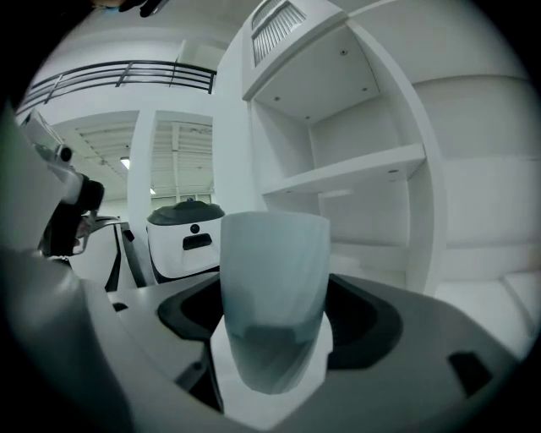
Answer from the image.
> i need the depth for the machine at (190, 237)
Roughly is fine.
about 25 inches
> Which is farther away in this picture, the cup at (275, 278) or the shelf at (363, 168)?
the shelf
> Could you check which is nearer to the camera, pixel (298, 105) or pixel (165, 194)?
pixel (298, 105)
> How far off is pixel (273, 167) from whoever took this picture? Roughly is fine.
about 11 inches
> Camera-to-pixel (215, 238) range? Roughly is fine.
about 29 inches
